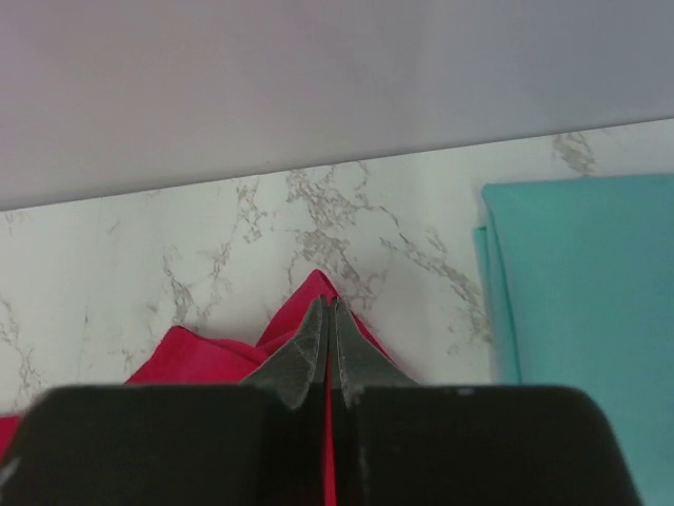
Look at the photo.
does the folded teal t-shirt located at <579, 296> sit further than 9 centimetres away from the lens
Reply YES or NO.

YES

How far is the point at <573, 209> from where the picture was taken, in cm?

roughly 21.6 centimetres

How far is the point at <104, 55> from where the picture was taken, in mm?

roughly 187 millimetres

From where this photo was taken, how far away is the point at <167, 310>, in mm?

roughly 268 millimetres

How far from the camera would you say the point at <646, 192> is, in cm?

roughly 21.4 centimetres

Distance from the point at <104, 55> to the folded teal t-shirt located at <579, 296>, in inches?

roughly 9.9 inches

